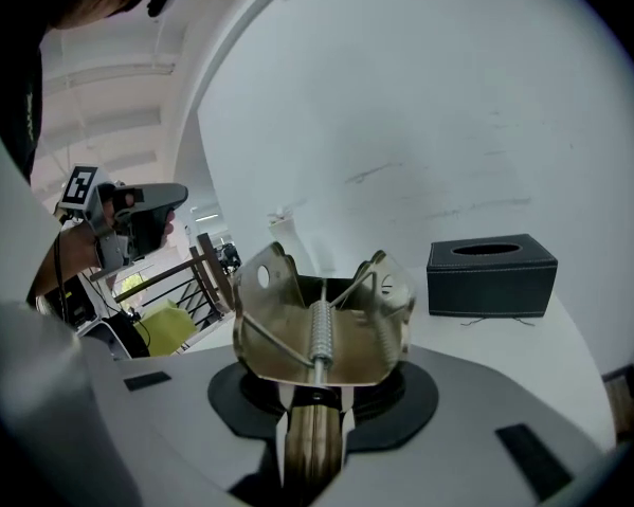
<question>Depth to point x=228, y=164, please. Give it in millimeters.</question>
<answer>~800 millimeters</answer>
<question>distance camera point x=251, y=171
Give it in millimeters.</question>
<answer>~697 millimeters</answer>
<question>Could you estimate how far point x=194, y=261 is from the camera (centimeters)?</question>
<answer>~180.0 centimeters</answer>
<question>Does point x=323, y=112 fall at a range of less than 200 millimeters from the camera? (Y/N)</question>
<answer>N</answer>
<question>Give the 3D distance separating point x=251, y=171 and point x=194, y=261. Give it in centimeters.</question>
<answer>~176.6 centimeters</answer>
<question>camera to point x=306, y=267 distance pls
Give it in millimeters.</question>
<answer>~468 millimeters</answer>
